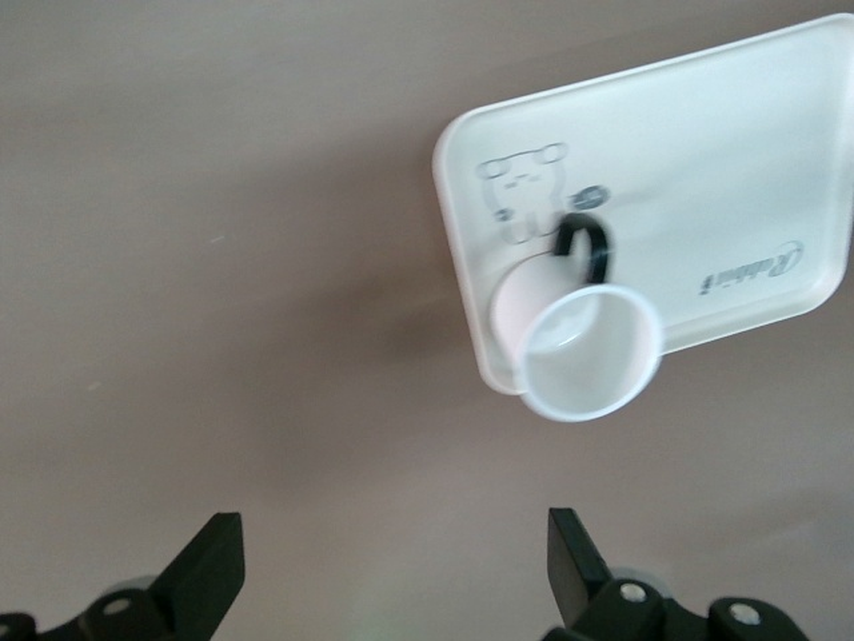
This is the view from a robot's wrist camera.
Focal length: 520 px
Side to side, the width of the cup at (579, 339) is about 8.3cm.
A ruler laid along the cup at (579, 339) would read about 11.8cm.
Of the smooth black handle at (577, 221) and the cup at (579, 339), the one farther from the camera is the cup.
